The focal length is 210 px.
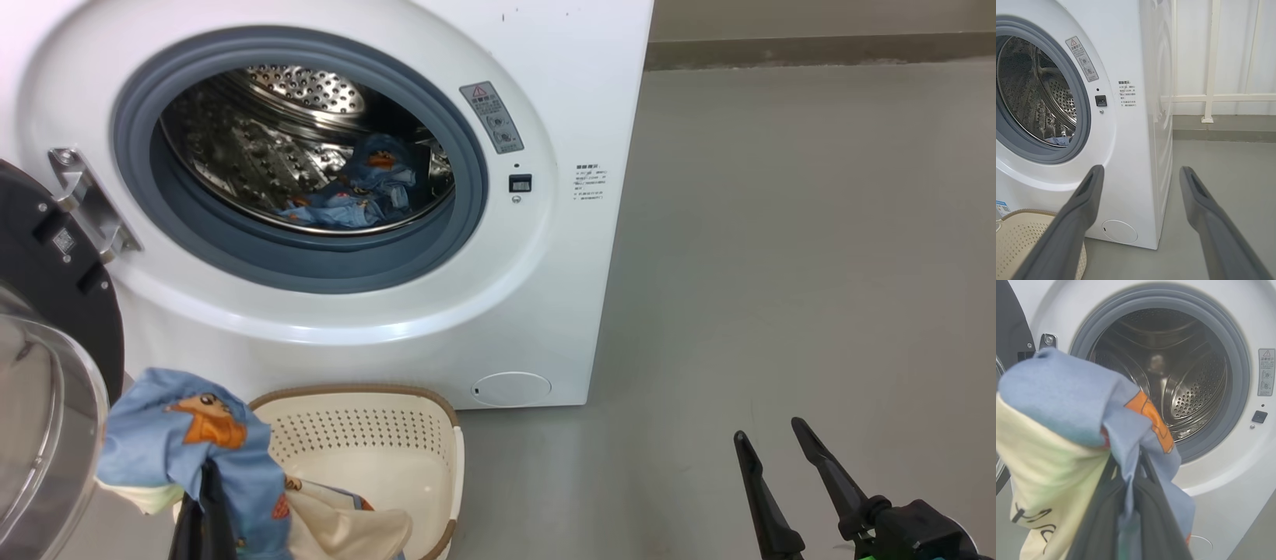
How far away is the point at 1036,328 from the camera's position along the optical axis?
319mm

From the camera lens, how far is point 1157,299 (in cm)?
30.0

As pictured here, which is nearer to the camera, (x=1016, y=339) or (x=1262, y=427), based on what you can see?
(x=1016, y=339)

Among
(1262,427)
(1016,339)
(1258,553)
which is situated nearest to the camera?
(1016,339)

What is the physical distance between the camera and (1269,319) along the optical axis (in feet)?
0.976

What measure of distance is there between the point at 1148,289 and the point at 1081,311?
0.108 metres

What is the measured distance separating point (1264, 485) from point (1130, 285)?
0.435m

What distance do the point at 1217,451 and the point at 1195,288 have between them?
288mm

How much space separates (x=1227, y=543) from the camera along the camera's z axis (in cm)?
49.5

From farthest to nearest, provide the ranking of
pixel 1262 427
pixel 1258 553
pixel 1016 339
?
1. pixel 1258 553
2. pixel 1262 427
3. pixel 1016 339

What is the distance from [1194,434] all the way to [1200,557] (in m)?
0.334

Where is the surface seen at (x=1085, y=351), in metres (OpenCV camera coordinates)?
(-0.084, -0.114, 0.343)

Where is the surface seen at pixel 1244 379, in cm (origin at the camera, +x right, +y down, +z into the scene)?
(17.9, -6.7, 34.3)

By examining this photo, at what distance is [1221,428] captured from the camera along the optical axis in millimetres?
387

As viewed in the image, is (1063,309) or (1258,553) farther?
(1258,553)

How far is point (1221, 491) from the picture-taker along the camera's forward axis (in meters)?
0.430

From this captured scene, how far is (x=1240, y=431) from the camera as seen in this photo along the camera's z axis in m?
0.387

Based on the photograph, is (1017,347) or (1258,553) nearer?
(1017,347)

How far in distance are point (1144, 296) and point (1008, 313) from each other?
7.27 inches

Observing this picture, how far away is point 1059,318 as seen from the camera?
0.323 m

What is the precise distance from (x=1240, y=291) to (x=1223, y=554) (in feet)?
1.853

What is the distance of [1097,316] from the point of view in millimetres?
317

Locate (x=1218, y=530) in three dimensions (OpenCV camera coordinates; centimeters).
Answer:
(18.8, 25.3, 48.0)
